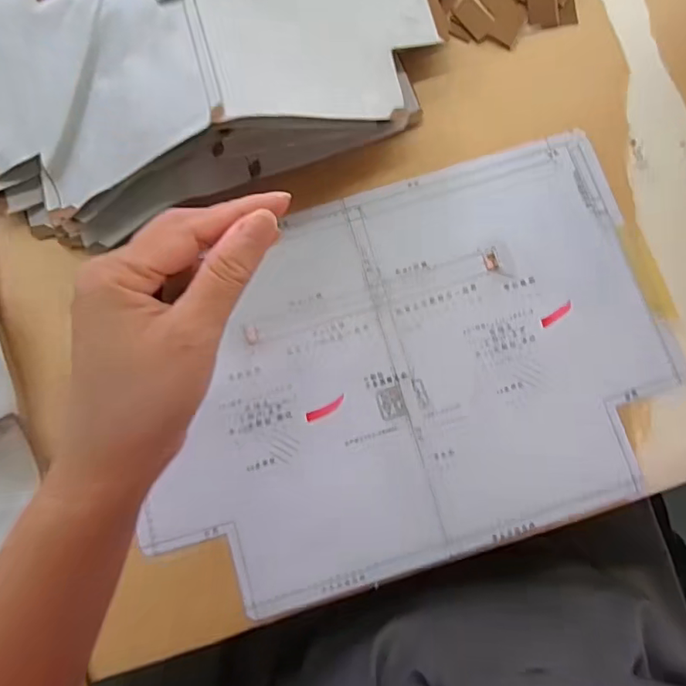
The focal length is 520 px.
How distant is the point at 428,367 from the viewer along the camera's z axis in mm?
356

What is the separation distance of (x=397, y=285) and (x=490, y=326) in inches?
2.76

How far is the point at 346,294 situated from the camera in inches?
14.31

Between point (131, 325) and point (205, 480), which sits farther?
point (205, 480)

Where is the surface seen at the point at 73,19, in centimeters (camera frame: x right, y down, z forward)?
(-17.9, -21.8, 33.8)

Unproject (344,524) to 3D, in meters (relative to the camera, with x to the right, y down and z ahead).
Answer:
(0.003, 0.113, 0.352)

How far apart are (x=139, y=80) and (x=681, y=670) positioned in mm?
487

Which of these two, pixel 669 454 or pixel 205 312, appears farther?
pixel 669 454

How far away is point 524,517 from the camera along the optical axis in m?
0.345

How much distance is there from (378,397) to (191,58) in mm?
243

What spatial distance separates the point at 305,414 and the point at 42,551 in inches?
6.67

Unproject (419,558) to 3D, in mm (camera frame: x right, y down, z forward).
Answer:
(50, 133, 346)

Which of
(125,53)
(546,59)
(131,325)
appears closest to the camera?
(131,325)

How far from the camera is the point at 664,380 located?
34.1 cm

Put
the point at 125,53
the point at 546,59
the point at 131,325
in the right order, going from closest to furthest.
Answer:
the point at 131,325 < the point at 125,53 < the point at 546,59

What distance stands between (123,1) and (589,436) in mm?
417

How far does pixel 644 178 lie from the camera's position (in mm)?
346

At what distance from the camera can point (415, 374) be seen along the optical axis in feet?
1.171

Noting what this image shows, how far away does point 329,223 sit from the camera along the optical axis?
0.365 metres

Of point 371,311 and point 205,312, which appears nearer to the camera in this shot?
point 205,312

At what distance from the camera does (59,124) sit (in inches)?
13.72

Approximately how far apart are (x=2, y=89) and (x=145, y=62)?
11.8 centimetres

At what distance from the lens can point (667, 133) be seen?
348mm
